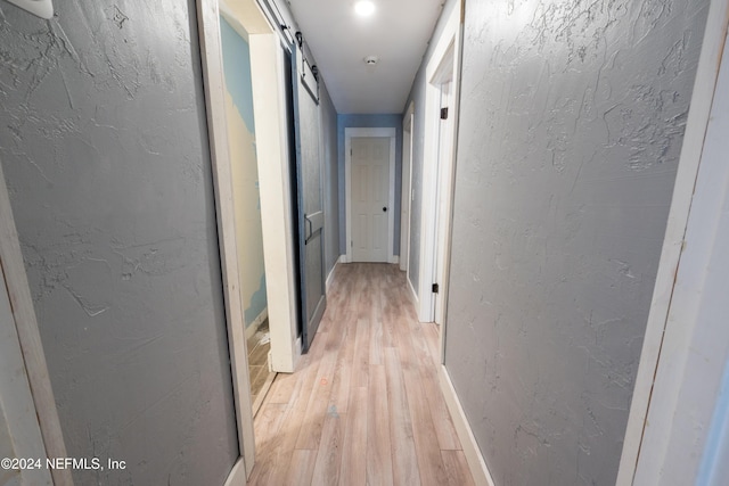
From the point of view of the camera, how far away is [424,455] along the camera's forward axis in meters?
1.25

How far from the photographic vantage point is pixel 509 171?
2.88ft

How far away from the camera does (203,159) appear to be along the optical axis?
0.86 m

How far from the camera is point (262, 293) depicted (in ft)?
8.45

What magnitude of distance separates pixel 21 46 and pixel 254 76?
1267 mm

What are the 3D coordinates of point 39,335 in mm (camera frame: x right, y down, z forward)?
(-512, 145, 430)

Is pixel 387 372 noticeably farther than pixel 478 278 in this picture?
Yes

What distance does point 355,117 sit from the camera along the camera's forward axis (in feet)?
14.1

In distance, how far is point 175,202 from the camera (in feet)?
2.44

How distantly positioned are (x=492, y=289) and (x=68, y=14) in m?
1.24

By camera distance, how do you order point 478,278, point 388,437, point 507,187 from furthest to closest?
point 388,437 > point 478,278 > point 507,187

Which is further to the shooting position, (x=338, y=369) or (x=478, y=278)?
(x=338, y=369)

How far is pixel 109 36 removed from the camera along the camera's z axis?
545mm

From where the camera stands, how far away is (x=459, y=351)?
1.37 metres

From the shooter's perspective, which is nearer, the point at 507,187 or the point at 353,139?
the point at 507,187

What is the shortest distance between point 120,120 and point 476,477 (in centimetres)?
164

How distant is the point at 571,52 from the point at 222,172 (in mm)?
1019

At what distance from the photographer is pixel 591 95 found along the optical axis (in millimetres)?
545

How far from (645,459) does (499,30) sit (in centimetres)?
119

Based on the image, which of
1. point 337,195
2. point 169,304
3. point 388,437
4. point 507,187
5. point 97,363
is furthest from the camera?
point 337,195

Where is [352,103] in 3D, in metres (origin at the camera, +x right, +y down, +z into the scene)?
(-0.16, -1.91, 3.72)

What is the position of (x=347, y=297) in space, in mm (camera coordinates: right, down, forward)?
(-191, 633, 3164)

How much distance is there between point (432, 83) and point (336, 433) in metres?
2.42
